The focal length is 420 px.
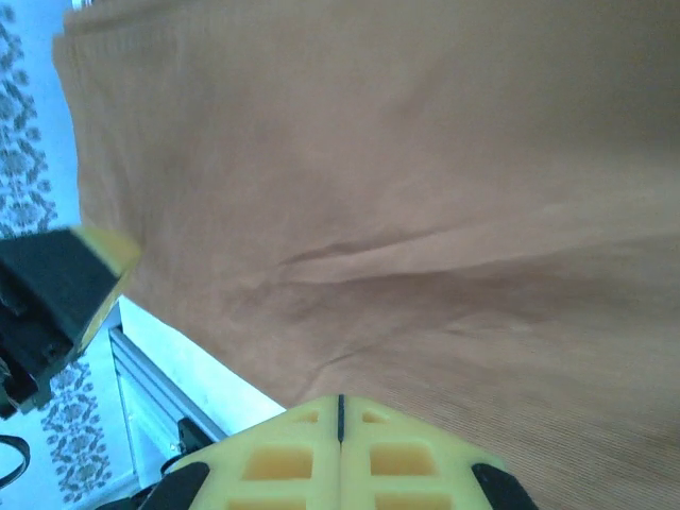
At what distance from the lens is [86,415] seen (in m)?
0.61

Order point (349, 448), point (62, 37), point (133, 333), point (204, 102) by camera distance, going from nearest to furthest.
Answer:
1. point (349, 448)
2. point (204, 102)
3. point (62, 37)
4. point (133, 333)

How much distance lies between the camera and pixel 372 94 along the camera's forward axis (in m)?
0.16

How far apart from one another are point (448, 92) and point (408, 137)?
0.072 feet

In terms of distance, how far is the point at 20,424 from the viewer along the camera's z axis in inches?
21.65

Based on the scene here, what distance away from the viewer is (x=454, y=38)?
0.442 ft

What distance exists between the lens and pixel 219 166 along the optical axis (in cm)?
23.4

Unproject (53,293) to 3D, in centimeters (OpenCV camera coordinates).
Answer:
(-13.3, 1.6, 19.2)

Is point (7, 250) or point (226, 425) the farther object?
point (226, 425)

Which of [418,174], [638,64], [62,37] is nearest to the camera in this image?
[638,64]

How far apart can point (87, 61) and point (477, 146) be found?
30.5cm

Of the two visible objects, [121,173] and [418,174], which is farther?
[121,173]

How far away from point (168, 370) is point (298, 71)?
403 mm

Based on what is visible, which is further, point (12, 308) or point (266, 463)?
point (12, 308)

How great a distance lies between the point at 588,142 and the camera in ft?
0.39

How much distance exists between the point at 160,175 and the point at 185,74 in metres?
0.07

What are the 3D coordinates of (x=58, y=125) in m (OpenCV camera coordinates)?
(-0.333, -0.158, 0.490)

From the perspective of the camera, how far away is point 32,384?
19.1 centimetres

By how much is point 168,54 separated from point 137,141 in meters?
0.07

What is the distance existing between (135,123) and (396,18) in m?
0.21

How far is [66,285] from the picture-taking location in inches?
7.72

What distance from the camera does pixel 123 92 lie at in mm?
285

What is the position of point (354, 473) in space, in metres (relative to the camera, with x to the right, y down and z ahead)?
(0.002, 0.031, 0.061)
